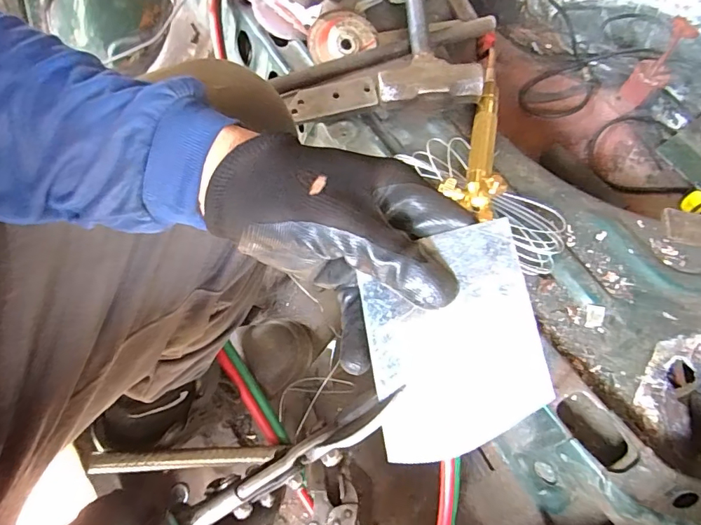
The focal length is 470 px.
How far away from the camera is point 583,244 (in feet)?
1.750

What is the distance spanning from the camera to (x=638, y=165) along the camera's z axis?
748mm

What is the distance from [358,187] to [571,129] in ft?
2.192

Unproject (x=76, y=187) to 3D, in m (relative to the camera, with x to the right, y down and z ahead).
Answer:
(-0.162, -0.044, 0.277)

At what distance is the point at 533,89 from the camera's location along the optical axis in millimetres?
822

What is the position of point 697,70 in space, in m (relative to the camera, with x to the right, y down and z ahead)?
(0.614, -0.341, 0.832)

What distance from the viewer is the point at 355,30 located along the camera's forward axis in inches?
25.38

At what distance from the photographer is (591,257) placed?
0.526 metres

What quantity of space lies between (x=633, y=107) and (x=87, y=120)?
2.680ft

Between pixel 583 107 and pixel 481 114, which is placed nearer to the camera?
pixel 481 114

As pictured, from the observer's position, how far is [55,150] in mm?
265

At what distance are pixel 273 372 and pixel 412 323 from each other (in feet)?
1.446

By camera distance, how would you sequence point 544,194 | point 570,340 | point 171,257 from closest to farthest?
point 171,257 → point 570,340 → point 544,194

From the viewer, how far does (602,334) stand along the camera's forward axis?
48.6 centimetres

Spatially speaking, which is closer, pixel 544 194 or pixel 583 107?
pixel 544 194

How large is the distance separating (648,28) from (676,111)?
22.9cm

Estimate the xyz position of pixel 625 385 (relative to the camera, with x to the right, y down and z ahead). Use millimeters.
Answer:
(272, 122, 464)

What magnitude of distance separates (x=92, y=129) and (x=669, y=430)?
1.755ft

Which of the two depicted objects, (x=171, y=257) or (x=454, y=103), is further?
(x=454, y=103)

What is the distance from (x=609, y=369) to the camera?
47.0 centimetres

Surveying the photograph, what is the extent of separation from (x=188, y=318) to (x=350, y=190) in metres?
0.237

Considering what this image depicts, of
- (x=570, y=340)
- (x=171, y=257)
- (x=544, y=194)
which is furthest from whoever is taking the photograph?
(x=544, y=194)

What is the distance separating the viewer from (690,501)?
354 mm
